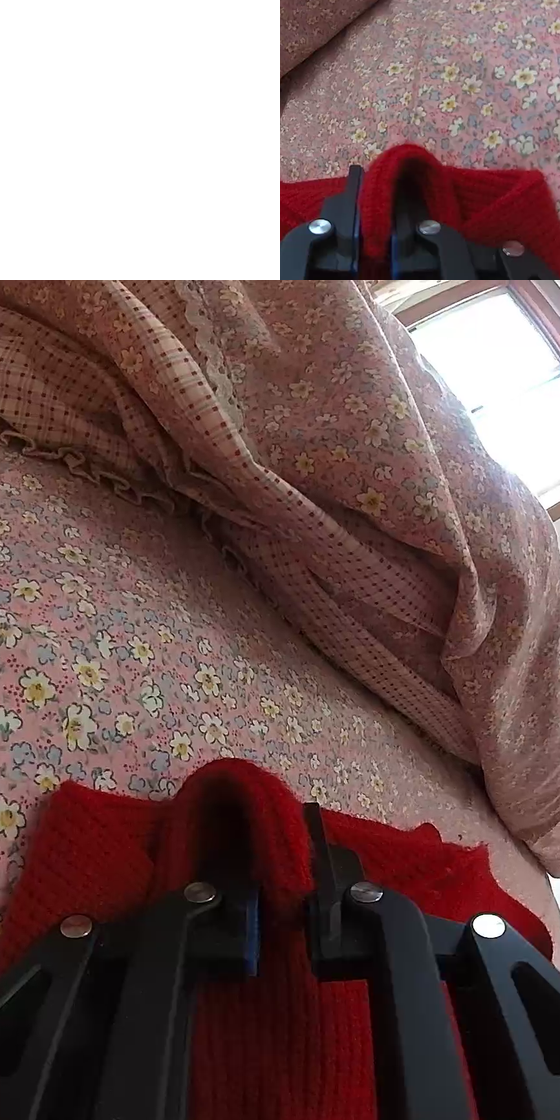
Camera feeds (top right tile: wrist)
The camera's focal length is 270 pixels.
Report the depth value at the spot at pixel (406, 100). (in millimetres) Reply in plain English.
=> The range from the camera to the spot at pixel (406, 100) is 142 millimetres.
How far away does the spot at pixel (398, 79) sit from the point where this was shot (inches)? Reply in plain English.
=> The spot at pixel (398, 79) is at a depth of 6.1 inches.
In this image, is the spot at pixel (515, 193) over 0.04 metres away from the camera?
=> yes
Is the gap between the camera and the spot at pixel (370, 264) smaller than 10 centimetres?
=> yes
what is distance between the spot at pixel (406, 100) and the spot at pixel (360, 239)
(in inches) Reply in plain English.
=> Measured in 3D, the distance from the spot at pixel (406, 100) to the spot at pixel (360, 239) is 3.2 inches.
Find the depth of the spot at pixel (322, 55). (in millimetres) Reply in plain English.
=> The spot at pixel (322, 55) lies at roughly 236 millimetres from the camera.
